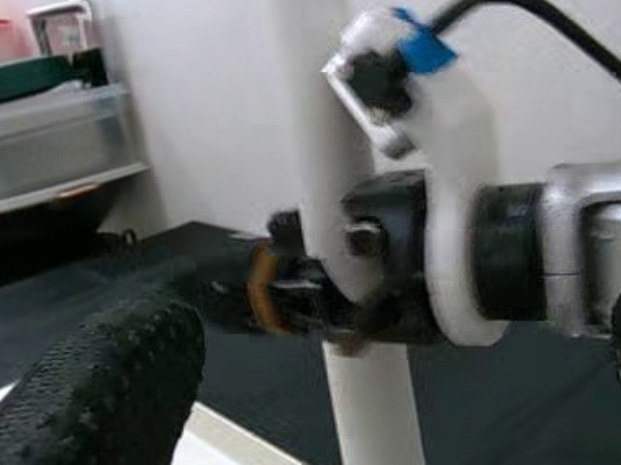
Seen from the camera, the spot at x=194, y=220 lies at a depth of 41.8 in.
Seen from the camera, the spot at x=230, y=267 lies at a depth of 10.9 in.
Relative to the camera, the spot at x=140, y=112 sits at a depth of 42.9 in.
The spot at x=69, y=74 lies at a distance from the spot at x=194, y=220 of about 12.0 in.
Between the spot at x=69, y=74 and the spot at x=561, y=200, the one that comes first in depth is the spot at x=561, y=200.
